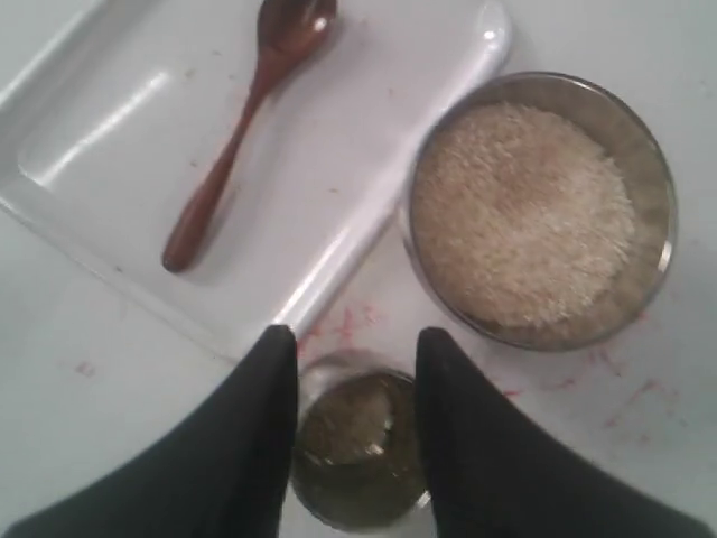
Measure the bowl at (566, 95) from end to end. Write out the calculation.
Real size ≈ 14.0 cm
Edge pixels: (499, 341), (586, 80)
Size in the image = sqrt((586 - 499)^2 + (341 - 80)^2) = 275 px
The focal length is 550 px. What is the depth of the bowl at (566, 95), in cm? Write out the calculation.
Distance = focal length * real size / size in the image = 550 * 14.0 / 275 = 28.0 cm
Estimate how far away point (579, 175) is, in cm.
29.6
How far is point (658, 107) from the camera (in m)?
0.38
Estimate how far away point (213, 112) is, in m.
0.32
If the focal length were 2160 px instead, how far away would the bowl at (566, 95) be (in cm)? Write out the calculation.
Distance = focal length * real size / size in the image = 2160 * 14.0 / 275 = 110.0 cm
